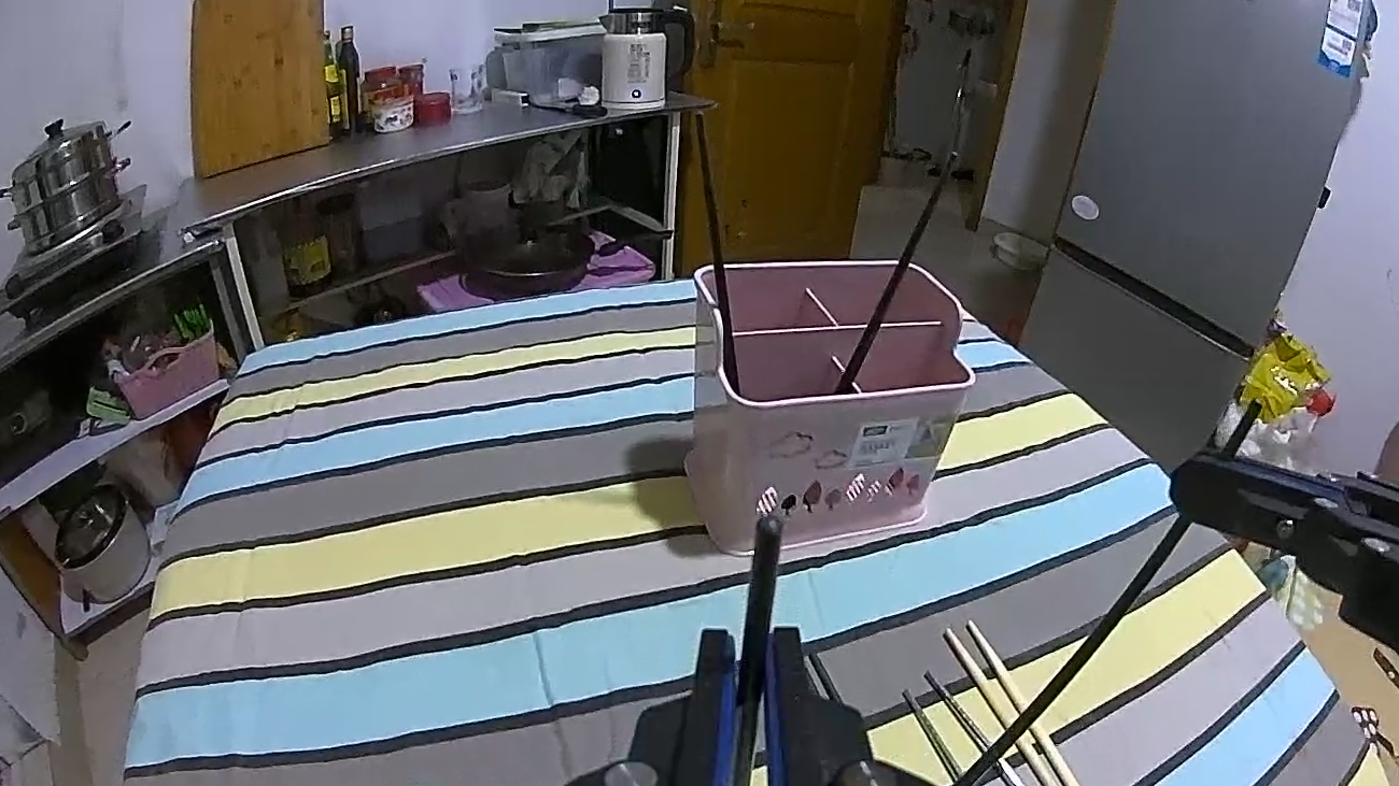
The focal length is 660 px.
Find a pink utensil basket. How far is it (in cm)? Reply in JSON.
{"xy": [841, 463], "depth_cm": 36.7}
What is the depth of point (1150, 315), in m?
1.099
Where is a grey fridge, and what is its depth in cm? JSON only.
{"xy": [1229, 75], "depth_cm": 76.8}
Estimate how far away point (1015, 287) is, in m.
2.529
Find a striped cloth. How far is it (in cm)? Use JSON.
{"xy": [440, 566], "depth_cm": 35.2}
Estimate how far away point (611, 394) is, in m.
0.490
